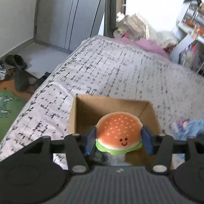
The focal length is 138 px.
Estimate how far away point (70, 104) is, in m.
0.33
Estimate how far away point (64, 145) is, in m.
0.08
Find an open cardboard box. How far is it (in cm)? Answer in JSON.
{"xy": [112, 105], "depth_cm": 27.3}
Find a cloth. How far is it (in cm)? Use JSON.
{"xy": [193, 127], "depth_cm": 17.3}
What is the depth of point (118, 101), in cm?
26.9
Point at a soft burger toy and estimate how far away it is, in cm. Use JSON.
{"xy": [119, 134], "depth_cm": 13.6}
